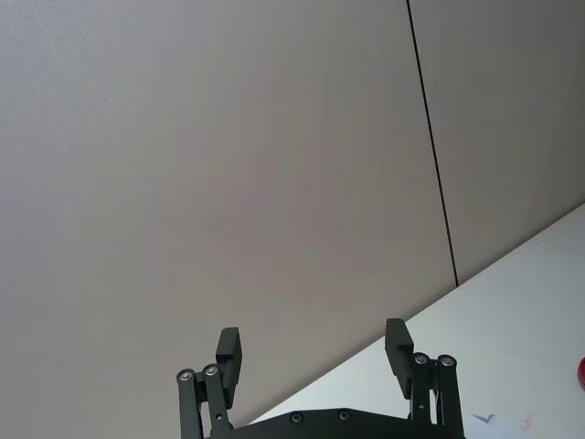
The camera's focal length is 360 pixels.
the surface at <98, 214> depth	30.6 centimeters
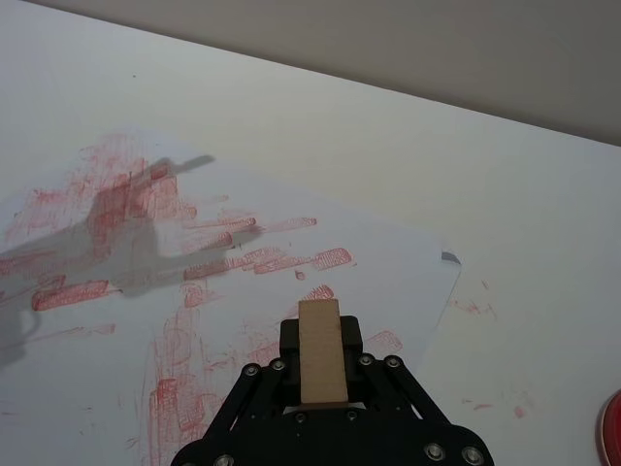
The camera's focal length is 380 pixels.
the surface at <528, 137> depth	27.3 centimeters
